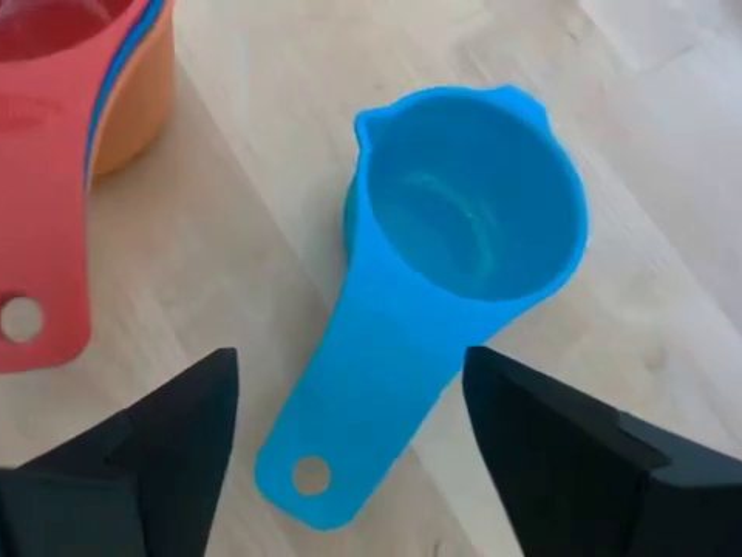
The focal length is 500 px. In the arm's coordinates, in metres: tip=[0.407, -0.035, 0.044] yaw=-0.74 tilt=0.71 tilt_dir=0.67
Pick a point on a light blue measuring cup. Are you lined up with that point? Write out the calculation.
Light blue measuring cup: at (464, 215)
Where the gripper would land if it went straight down: (339, 373)
Gap right in the picture ≈ 0.055 m
Gap up in the picture ≈ 0.063 m
Picture right, in the arm's axes = (cos(yaw), sin(yaw)) = (cos(-0.74), sin(-0.74)) = (0.738, -0.674)
Picture up, in the arm's axes = (-sin(yaw), cos(yaw)) = (0.674, 0.738)
Move = gap right · picture right + gap up · picture up = 0.055 · (0.738, -0.674) + 0.063 · (0.674, 0.738) = (0.083, 0.009) m
Goal = tip + move = (0.407, -0.035) + (0.083, 0.009) = (0.490, -0.026) m
Distance to move = √(0.083² + 0.009²) = 0.083 m
Lined up (within 0.02 m)? 0.083 ≥ 0.02, so no
